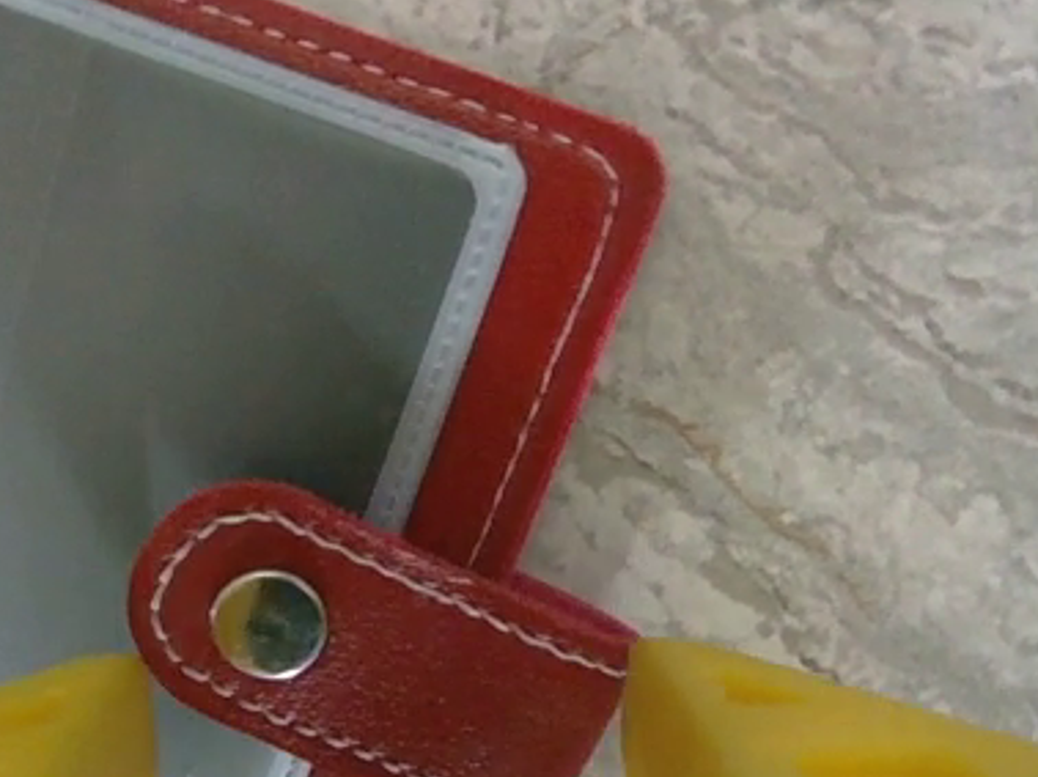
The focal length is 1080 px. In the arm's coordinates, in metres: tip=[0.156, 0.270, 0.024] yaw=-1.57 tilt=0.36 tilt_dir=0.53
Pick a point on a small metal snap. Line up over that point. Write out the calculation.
Small metal snap: pixel (267, 619)
Where the gripper would land: (389, 698)
Offset right in the image ≈ -0.009 m
Offset up in the image ≈ 0.008 m
Image right, in the arm's axes = (cos(yaw), sin(yaw)) = (cos(-1.57), sin(-1.57)) = (0.001, -1.000)
Image up, in the arm's axes = (-sin(yaw), cos(yaw)) = (1.000, 0.001)
Move = offset right · image right + offset up · image up = -0.009 · (0.001, -1.000) + 0.008 · (1.000, 0.001) = (0.008, 0.009) m
Target = tip + move = (0.156, 0.270) + (0.008, 0.009) = (0.164, 0.279) m
Distance to move = √(0.008² + 0.009²) = 0.012 m
Already lined up (within 0.02 m)? 0.012 < 0.02, so yes
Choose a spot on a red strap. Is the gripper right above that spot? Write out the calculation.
Red strap: pixel (462, 690)
Where the gripper would land: (389, 698)
Offset right in the image ≈ 0.007 m
Offset up in the image ≈ 0.002 m
Image right, in the arm's axes = (cos(yaw), sin(yaw)) = (cos(-1.57), sin(-1.57)) = (0.001, -1.000)
Image up, in the arm's axes = (-sin(yaw), cos(yaw)) = (1.000, 0.001)
Move = offset right · image right + offset up · image up = 0.007 · (0.001, -1.000) + 0.002 · (1.000, 0.001) = (0.002, -0.007) m
Target = tip + move = (0.156, 0.270) + (0.002, -0.007) = (0.158, 0.263) m
Distance to move = √(0.002² + (-0.007)²) = 0.007 m
Lined up (within 0.02 m)? 0.007 < 0.02, so yes
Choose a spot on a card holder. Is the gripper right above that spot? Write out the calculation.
Card holder: pixel (39, 234)
Where the gripper would land: (389, 698)
Offset right in the image ≈ -0.034 m
Offset up in the image ≈ 0.040 m
Image right, in the arm's axes = (cos(yaw), sin(yaw)) = (cos(-1.57), sin(-1.57)) = (0.001, -1.000)
Image up, in the arm's axes = (-sin(yaw), cos(yaw)) = (1.000, 0.001)
Move = offset right · image right + offset up · image up = -0.034 · (0.001, -1.000) + 0.040 · (1.000, 0.001) = (0.040, 0.034) m
Target = tip + move = (0.156, 0.270) + (0.040, 0.034) = (0.196, 0.304) m
Distance to move = √(0.040² + 0.034²) = 0.052 m
Lined up (within 0.02 m)? 0.052 ≥ 0.02, so no
